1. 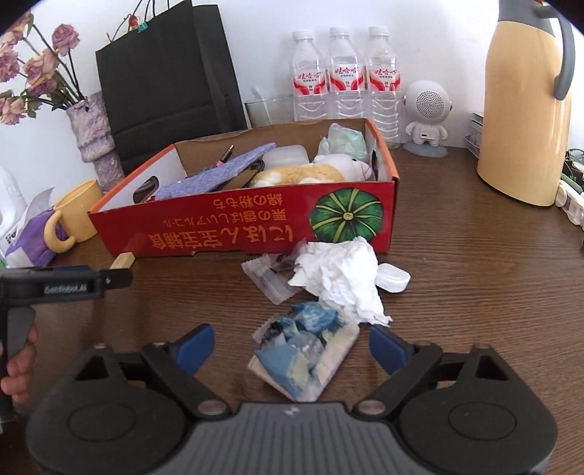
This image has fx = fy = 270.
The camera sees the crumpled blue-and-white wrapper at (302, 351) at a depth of 142mm.
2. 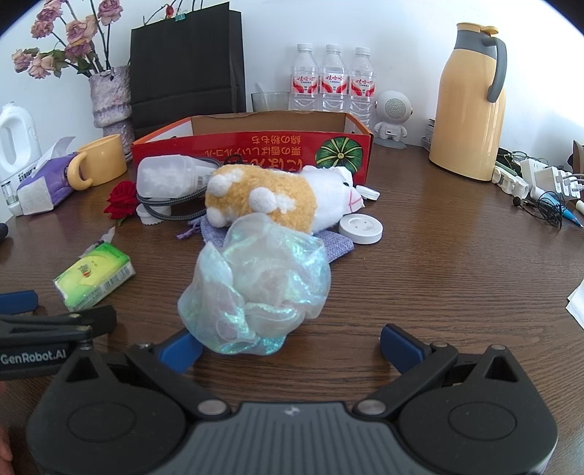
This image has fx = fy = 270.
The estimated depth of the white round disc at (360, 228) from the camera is 240mm.
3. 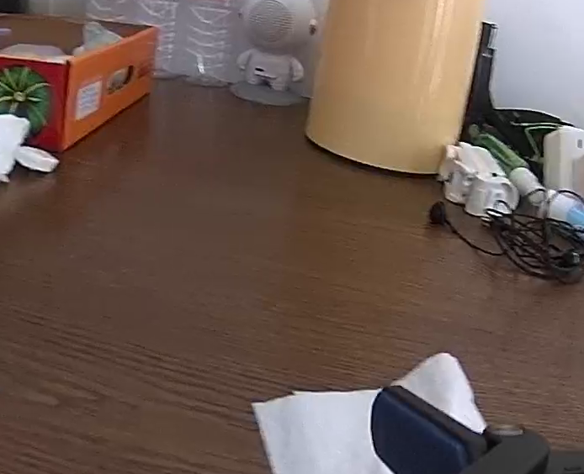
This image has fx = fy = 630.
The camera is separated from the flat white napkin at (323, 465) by 223mm.
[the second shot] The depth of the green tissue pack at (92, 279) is 169mm.
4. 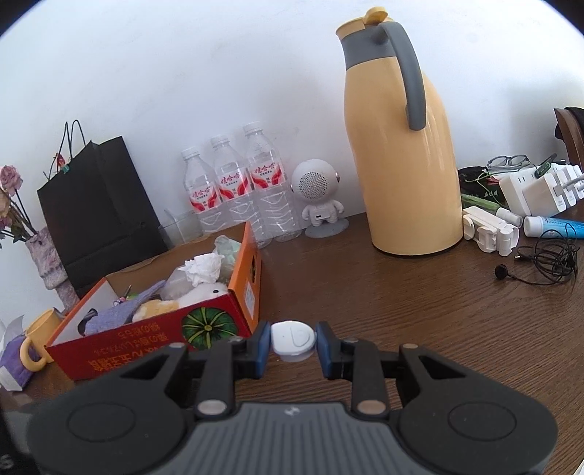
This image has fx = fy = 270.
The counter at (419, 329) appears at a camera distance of 225mm.
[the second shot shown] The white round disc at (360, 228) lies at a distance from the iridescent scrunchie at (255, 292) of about 155mm.
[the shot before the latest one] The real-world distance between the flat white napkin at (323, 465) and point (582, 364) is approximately 183mm.
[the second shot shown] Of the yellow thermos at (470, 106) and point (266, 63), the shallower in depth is the yellow thermos at (470, 106).
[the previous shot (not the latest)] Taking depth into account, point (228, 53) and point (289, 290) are 450mm apart.
